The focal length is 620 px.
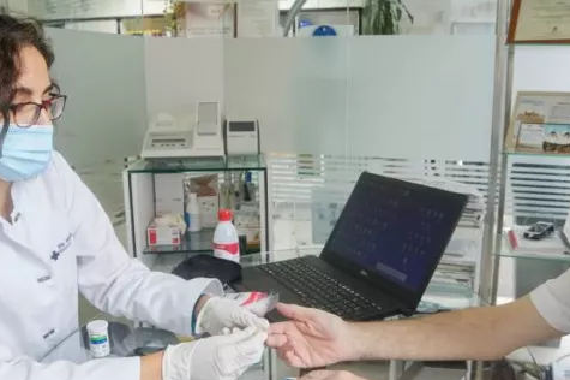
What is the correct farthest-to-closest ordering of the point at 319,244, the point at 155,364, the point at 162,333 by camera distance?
the point at 319,244
the point at 162,333
the point at 155,364

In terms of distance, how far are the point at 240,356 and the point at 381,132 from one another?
1653 millimetres

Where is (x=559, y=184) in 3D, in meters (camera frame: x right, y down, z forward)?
(1.09, -0.02, 2.36)

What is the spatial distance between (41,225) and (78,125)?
1175 millimetres

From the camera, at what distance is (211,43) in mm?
2886

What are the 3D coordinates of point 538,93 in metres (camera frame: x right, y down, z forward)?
(0.96, -0.36, 2.31)

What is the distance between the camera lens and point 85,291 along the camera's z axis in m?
1.67

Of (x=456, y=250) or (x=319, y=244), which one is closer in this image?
(x=456, y=250)

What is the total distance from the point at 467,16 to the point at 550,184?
76 cm

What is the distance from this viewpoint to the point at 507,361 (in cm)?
142

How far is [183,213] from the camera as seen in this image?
2.66 metres

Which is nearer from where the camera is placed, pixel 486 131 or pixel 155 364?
pixel 155 364

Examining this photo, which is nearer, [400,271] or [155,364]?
[155,364]

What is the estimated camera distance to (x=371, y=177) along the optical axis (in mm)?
1944

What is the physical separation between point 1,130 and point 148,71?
1.73 m

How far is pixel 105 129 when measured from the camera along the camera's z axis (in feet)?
8.88

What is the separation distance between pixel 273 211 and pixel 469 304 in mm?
1087

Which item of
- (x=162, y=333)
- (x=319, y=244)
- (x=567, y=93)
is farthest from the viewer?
(x=319, y=244)

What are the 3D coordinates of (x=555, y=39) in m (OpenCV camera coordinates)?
(0.93, -0.51, 2.10)

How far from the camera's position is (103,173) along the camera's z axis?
270 cm

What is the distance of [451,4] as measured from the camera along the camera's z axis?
8.34 feet

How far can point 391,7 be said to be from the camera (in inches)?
103

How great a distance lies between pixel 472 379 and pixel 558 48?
4.89ft
